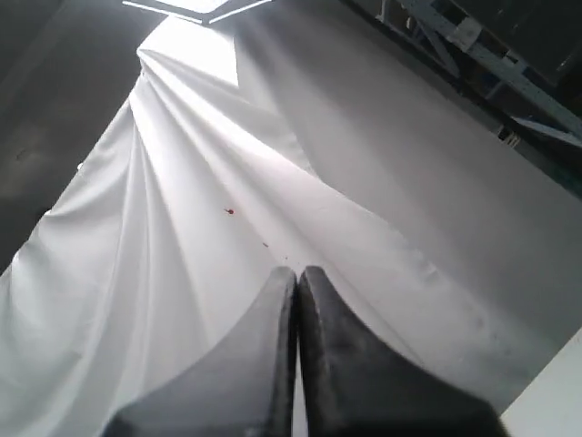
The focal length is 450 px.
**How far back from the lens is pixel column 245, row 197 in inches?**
37.7 in

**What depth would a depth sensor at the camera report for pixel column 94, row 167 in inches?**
42.0 in

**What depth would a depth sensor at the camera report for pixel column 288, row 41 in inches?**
42.0 in

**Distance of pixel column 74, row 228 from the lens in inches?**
40.7 in

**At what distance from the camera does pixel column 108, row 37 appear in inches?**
86.5 in

